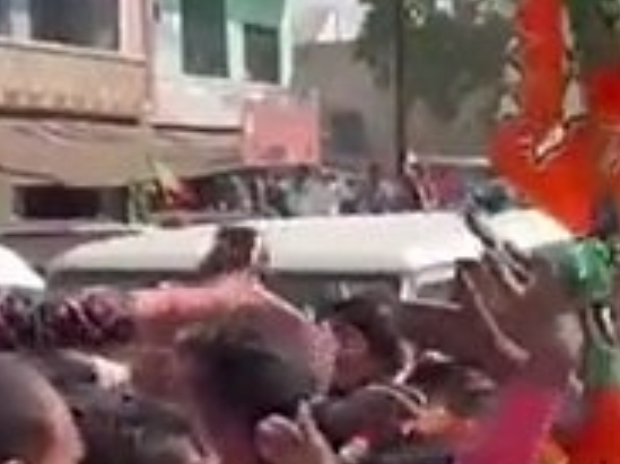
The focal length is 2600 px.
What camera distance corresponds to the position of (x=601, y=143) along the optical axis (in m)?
3.67

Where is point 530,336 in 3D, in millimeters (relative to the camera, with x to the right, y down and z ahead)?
(262, 125, 3084)

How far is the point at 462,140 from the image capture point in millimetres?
10494

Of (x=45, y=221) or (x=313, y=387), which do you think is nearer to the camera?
(x=313, y=387)

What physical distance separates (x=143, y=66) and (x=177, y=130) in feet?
5.42

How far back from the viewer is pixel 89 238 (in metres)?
8.28

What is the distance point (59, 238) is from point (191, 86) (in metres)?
2.68

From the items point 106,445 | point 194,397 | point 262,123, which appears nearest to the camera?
point 106,445

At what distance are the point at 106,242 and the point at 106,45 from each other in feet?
13.9

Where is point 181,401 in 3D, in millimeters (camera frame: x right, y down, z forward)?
(-179, 235, 3603)

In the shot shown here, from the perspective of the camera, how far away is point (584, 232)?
12.0ft

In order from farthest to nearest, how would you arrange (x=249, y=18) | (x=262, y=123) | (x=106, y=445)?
(x=262, y=123), (x=249, y=18), (x=106, y=445)

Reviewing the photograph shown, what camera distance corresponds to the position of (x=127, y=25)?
4067mm

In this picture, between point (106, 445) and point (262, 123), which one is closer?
point (106, 445)

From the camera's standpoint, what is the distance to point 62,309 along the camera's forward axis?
2.56 metres

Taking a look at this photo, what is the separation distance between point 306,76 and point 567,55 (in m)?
3.02

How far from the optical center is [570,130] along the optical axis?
12.2 feet

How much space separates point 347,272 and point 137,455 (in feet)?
17.6

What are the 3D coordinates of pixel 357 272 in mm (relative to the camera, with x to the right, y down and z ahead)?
(151, 130, 8284)

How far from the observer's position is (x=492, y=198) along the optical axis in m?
8.44

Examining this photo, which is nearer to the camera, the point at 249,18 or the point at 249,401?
the point at 249,401

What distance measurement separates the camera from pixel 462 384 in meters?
4.65

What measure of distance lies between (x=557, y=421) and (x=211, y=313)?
756 millimetres
